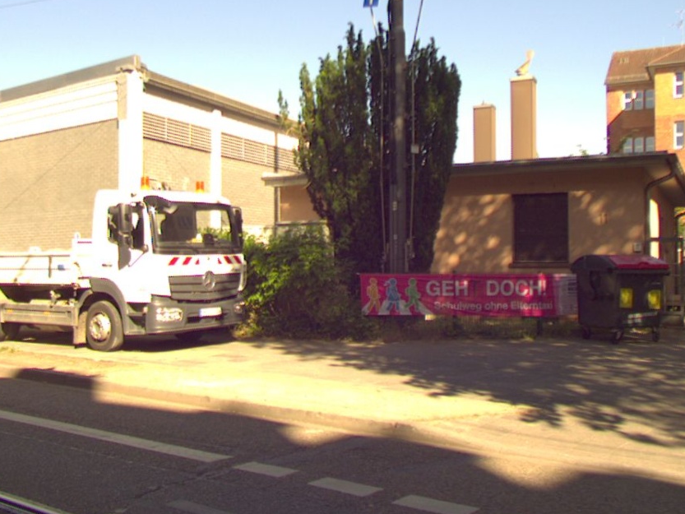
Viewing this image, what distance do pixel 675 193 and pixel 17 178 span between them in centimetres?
1701

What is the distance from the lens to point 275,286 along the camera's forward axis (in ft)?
48.6

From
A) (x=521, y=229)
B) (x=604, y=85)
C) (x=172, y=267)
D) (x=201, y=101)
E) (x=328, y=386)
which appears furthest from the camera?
(x=604, y=85)

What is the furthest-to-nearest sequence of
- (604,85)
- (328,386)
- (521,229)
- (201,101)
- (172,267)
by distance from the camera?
(604,85) > (201,101) > (521,229) > (172,267) > (328,386)

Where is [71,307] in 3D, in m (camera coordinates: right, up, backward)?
(-4.61, -0.83, -13.55)

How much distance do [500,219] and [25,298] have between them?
10078 mm

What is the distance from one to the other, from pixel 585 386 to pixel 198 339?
714 cm

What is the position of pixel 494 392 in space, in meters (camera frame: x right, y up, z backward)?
(1.69, -1.49, -9.48)

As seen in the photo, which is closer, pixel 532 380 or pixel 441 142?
pixel 532 380

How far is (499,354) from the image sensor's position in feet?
42.9

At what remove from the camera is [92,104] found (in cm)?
1869

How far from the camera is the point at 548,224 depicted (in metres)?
18.0

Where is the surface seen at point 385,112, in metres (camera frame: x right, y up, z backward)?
(0.75, 2.58, -15.19)

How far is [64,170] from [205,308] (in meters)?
7.73

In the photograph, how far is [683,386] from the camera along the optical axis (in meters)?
10.1

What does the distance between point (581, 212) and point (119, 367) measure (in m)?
10.3

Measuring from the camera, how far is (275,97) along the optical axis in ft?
51.7

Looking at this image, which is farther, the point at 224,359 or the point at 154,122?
the point at 154,122

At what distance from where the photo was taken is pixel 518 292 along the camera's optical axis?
14.5 m

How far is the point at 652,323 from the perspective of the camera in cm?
1416

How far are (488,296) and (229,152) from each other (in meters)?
9.70

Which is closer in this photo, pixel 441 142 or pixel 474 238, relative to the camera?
pixel 441 142

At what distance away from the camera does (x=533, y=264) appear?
18031 mm
